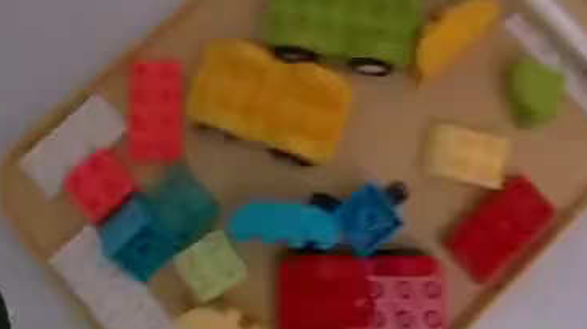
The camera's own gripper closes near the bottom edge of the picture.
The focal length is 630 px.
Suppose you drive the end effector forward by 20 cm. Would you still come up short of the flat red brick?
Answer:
Yes
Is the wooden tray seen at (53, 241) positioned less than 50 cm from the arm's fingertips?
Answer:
Yes
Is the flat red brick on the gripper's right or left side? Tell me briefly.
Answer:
Left, no doubt.
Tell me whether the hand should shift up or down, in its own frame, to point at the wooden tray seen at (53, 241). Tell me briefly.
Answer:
Move down.
